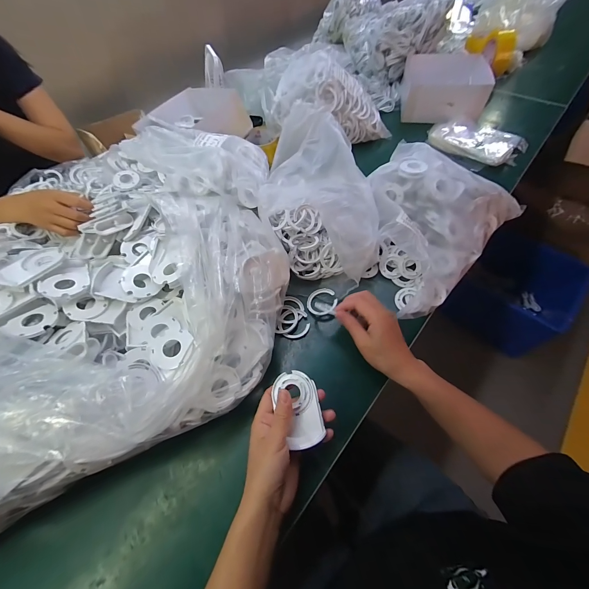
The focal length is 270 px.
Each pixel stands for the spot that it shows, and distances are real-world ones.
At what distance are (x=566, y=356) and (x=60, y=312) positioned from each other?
145.6 centimetres

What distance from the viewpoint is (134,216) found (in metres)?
0.44

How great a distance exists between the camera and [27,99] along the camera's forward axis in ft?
2.29

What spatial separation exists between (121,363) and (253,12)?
2190 mm

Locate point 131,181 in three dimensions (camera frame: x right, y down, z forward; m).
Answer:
(-0.303, -0.209, 0.503)

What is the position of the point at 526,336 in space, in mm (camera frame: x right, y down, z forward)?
(873, 160, 1022)

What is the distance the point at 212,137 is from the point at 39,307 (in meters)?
0.39

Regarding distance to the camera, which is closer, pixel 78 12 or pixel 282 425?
pixel 282 425

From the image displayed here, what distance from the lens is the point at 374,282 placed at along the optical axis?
1.573 ft

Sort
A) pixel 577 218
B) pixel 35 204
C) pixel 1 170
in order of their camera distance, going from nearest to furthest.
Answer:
pixel 35 204
pixel 1 170
pixel 577 218

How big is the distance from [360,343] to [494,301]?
0.99 metres

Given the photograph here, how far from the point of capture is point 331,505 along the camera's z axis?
0.51 meters

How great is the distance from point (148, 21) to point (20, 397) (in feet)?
6.08

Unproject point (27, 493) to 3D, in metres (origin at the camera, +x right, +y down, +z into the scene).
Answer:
(-0.260, 0.194, 0.264)

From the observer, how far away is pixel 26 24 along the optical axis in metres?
1.02

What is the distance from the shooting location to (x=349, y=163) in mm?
467

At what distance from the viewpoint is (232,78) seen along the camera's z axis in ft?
2.39

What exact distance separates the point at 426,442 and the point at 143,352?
20.49 inches

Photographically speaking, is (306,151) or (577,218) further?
(577,218)

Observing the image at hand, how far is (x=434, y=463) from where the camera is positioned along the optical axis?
506 millimetres

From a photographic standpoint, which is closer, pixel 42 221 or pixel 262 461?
pixel 262 461

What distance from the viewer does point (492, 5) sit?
3.058 feet

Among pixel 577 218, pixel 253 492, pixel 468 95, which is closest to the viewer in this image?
pixel 253 492
